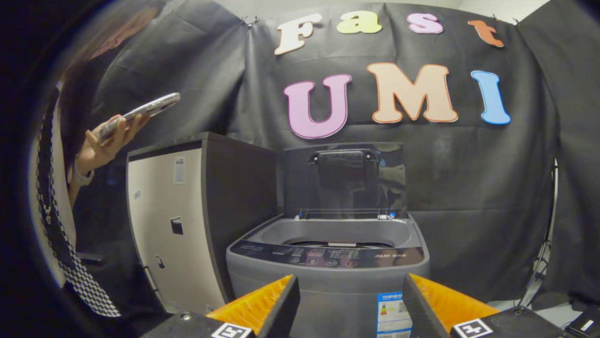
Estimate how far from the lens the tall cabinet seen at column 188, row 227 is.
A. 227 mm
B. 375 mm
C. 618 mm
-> B
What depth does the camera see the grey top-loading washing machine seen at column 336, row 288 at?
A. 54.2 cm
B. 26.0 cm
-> B
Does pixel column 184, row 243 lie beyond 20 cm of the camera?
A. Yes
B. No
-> A
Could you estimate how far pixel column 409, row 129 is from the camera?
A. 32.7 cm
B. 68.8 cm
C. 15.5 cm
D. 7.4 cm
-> B
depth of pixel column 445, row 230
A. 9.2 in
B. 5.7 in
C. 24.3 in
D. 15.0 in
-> C
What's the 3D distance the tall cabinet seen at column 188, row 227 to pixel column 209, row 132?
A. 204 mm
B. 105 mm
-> A
